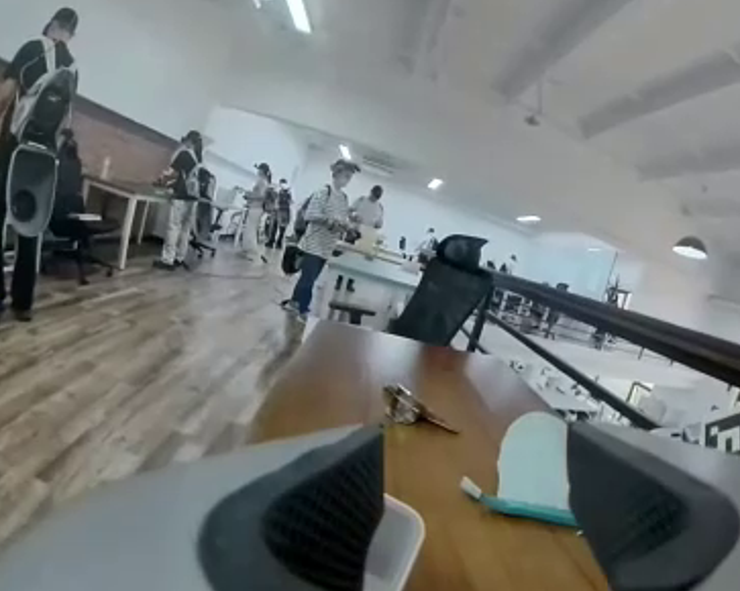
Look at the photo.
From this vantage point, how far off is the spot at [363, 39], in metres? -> 3.348 m
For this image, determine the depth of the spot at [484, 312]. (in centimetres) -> 155.2 cm
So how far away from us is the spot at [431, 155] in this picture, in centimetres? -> 398.0 cm
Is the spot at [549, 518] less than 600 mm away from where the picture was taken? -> yes
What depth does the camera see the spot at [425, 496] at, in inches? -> 13.3 in
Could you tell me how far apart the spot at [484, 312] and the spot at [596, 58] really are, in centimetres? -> 327.1 cm
